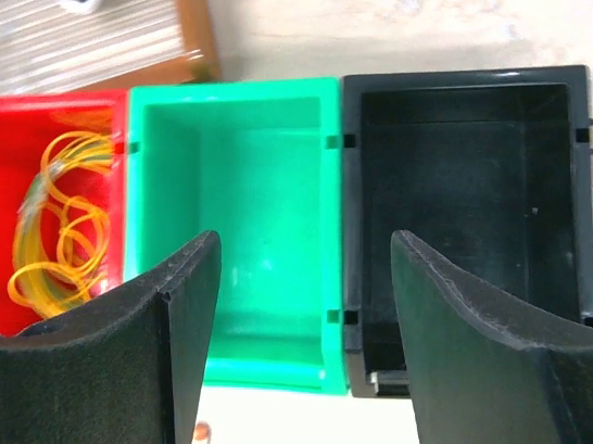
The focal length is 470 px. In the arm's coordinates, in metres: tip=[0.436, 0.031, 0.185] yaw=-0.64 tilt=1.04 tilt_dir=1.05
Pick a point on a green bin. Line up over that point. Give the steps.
Green bin: at (231, 172)
Where the gripper would land: (340, 244)
Gap right in the image ≈ -0.086 m
Gap up in the image ≈ 0.052 m
Image right, in the arm's axes = (cos(yaw), sin(yaw)) = (cos(-0.64), sin(-0.64)) = (0.802, -0.597)
Image up, in the arm's axes = (-sin(yaw), cos(yaw)) = (0.597, 0.802)
Move = gap right × image right + gap up × image up = -0.086 × (0.802, -0.597) + 0.052 × (0.597, 0.802) = (-0.038, 0.093) m
New position = tip + move = (0.436, 0.031) + (-0.038, 0.093) = (0.398, 0.124) m
Distance to move = √((-0.038)² + 0.093²) = 0.100 m
Lined up already (within 0.02 m)? 0.100 ≥ 0.02, so no
